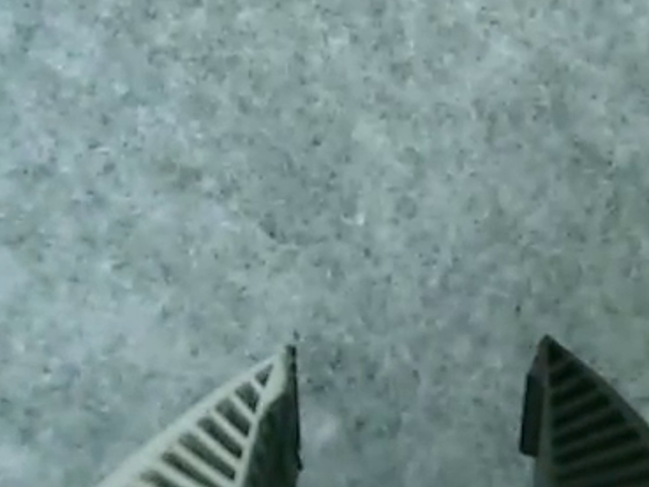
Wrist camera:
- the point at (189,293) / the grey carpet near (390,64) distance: 5.0 cm
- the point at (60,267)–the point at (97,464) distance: 3.1 cm
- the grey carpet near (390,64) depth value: 13.3 cm
